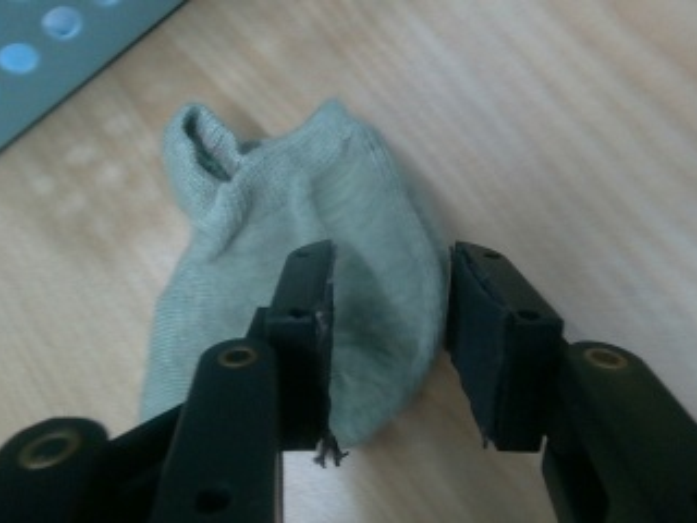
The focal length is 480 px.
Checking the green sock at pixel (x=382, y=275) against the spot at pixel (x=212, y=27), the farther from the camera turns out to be the spot at pixel (x=212, y=27).
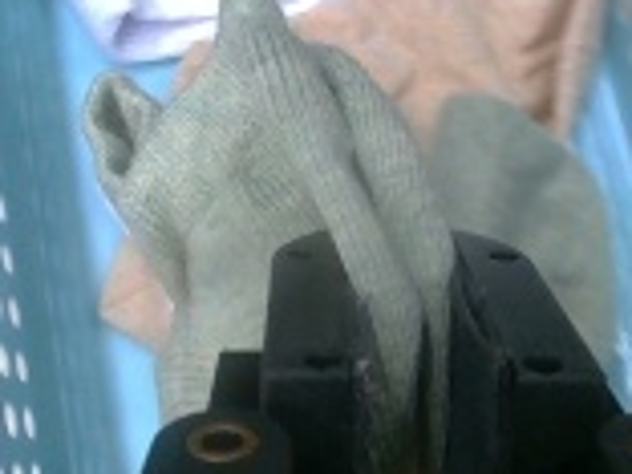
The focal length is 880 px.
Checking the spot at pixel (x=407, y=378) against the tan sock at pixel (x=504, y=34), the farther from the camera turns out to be the tan sock at pixel (x=504, y=34).
